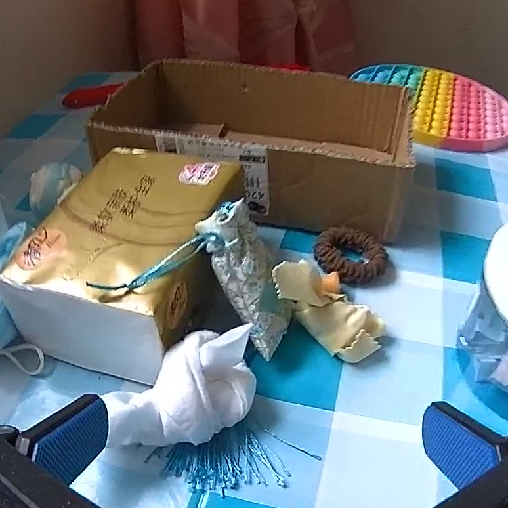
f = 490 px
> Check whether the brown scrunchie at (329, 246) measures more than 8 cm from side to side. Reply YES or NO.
NO
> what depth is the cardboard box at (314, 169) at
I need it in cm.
29.9 cm or so.
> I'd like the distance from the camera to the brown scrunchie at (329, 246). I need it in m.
Its depth is about 0.309 m.
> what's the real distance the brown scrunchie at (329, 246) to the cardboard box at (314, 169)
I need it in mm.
Looks like 50 mm.
